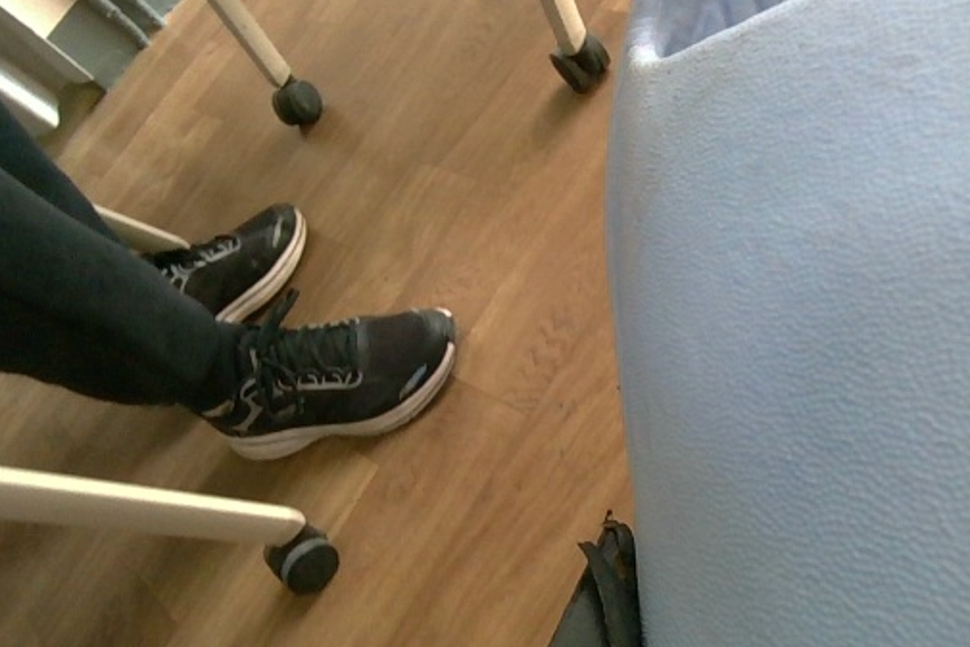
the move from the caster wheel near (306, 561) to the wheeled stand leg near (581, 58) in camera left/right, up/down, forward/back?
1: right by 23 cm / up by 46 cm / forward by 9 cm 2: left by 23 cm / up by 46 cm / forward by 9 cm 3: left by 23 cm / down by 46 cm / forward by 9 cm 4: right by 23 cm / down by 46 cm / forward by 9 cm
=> 1
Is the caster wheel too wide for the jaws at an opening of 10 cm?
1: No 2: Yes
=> 1
